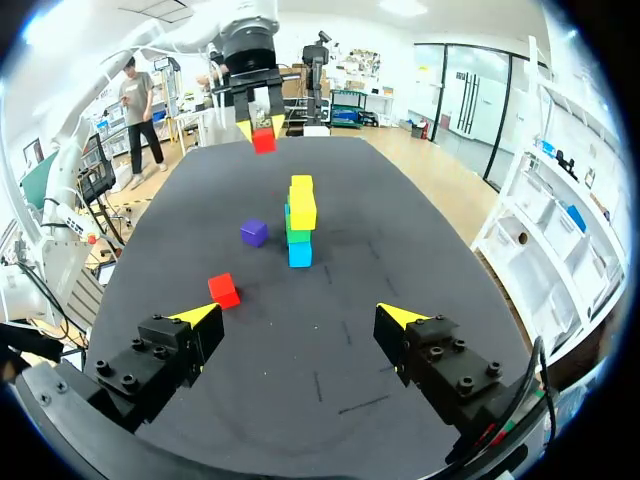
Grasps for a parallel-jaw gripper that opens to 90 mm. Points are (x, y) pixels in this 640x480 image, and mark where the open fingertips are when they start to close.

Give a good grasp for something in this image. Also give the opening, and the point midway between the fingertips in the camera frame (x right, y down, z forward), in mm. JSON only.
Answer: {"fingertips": [[238, 230], [266, 249]], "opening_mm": 68, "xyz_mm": [-87, 10, 326]}

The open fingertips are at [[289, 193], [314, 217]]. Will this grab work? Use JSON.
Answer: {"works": false, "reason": "finger_hits_object"}

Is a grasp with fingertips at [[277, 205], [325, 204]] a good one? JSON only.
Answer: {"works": true}

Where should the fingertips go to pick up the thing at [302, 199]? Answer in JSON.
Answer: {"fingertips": [[283, 212], [319, 212]]}

